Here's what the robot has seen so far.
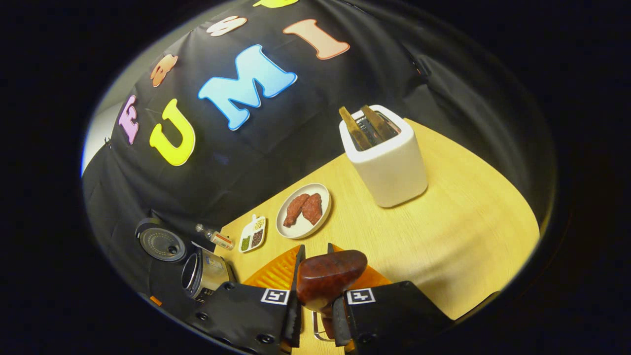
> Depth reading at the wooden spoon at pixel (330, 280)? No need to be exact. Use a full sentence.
The distance from the camera to the wooden spoon at pixel (330, 280) comes out to 6 cm.
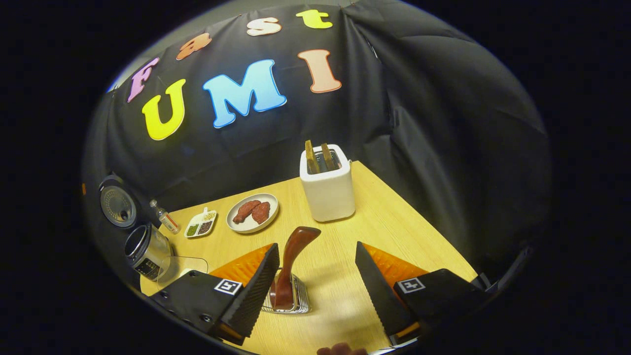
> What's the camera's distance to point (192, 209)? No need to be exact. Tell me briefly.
The picture puts point (192, 209) at a depth of 64 cm.
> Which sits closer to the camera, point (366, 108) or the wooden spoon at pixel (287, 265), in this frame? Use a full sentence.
Of point (366, 108) and the wooden spoon at pixel (287, 265), the camera is closer to the wooden spoon at pixel (287, 265).
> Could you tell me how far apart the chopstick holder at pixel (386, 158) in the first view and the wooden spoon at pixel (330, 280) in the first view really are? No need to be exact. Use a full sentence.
A string stretched from the chopstick holder at pixel (386, 158) in the first view to the wooden spoon at pixel (330, 280) in the first view would measure 20 cm.
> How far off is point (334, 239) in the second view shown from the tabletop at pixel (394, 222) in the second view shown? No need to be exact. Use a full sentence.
The segment joining the tabletop at pixel (394, 222) in the second view shown and point (334, 239) in the second view shown has a length of 16 cm.
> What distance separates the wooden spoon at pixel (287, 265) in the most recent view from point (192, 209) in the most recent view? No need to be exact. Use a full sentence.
The estimated distance from point (192, 209) in the most recent view to the wooden spoon at pixel (287, 265) in the most recent view is 78 cm.
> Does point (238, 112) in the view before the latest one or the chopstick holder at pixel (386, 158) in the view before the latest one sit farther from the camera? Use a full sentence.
Of point (238, 112) in the view before the latest one and the chopstick holder at pixel (386, 158) in the view before the latest one, the one sitting further away is point (238, 112) in the view before the latest one.
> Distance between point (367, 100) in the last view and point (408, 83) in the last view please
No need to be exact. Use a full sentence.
A straight line from point (367, 100) in the last view to point (408, 83) in the last view would be 27 cm long.
